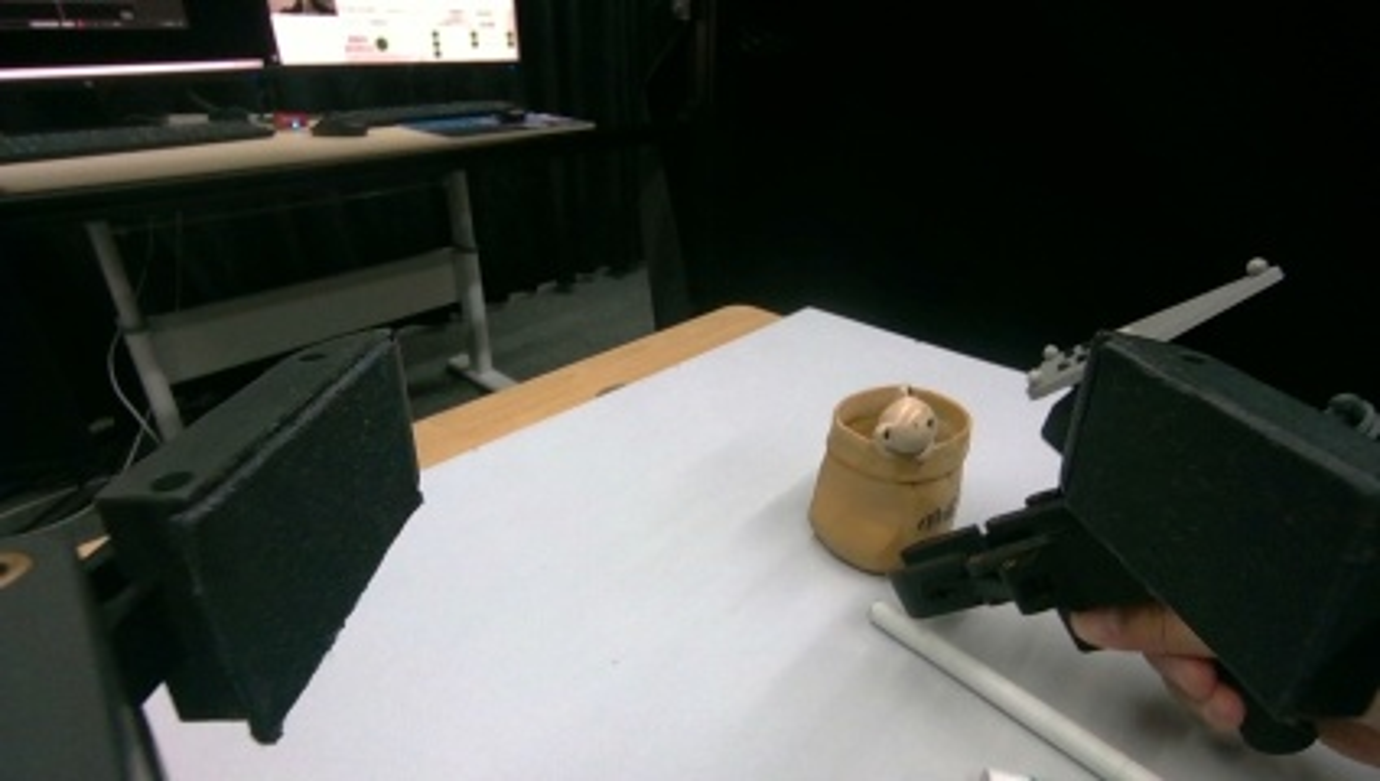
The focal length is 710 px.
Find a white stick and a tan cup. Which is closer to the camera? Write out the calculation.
White stick: pixel (1046, 724), depth ≈ 29.5 cm
Tan cup: pixel (883, 502), depth ≈ 36.3 cm
Compare the depths: 29.5 < 36.3
Closer: white stick
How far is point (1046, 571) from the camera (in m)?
0.261
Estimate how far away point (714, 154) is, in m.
1.518
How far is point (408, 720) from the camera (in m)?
0.297
